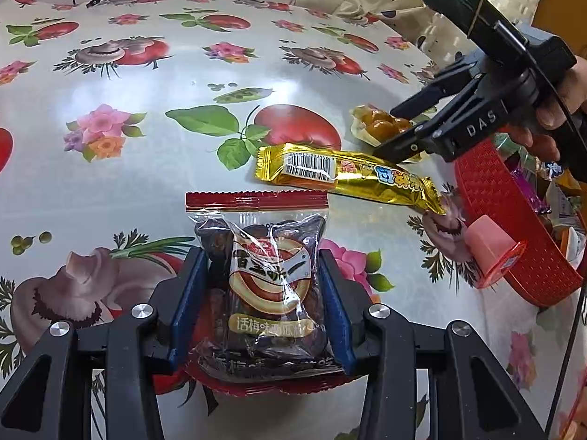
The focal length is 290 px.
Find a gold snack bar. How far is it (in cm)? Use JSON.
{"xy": [354, 175], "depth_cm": 16.5}
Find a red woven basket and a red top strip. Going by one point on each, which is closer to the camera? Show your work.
Red woven basket: at (486, 171), depth ≈ 18.0 cm
Red top strip: at (245, 200), depth ≈ 12.8 cm
Comparison: 12.8 < 18.0
Closer: red top strip
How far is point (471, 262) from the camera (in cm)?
16.3
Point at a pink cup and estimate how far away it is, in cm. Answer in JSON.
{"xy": [494, 250], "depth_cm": 13.8}
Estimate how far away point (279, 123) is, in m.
0.213
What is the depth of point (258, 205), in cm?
12.7
